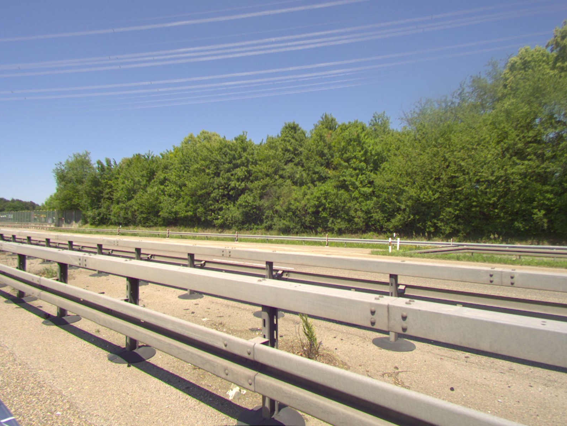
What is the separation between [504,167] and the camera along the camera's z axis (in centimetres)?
2680

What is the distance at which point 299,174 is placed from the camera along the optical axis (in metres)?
40.5

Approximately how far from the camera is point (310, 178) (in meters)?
39.0

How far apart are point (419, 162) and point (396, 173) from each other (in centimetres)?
222

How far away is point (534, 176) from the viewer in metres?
29.9

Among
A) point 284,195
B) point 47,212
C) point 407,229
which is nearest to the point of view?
point 407,229

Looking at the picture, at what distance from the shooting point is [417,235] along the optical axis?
3295 cm

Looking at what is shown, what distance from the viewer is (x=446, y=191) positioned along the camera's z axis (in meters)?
30.6

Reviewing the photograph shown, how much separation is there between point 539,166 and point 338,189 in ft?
54.4

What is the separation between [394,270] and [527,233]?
72.6 ft

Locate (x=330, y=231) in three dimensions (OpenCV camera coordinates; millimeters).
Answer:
(4778, 1879, 37062)

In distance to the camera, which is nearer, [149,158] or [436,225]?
[436,225]

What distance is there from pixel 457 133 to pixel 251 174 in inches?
877

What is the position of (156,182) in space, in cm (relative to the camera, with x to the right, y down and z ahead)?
(-1941, -454, 5257)

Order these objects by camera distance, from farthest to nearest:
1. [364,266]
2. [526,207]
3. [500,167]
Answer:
[500,167] → [526,207] → [364,266]

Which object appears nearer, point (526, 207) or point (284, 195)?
point (526, 207)

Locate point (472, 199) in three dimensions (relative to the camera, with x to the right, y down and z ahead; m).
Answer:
(15.47, -1.11, 30.28)

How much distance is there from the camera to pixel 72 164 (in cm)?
6421

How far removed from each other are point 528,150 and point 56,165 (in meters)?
70.0

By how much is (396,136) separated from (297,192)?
39.5ft

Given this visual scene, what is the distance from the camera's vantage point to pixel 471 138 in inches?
1156

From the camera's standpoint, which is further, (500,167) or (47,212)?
(47,212)

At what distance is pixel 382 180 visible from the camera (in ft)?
108
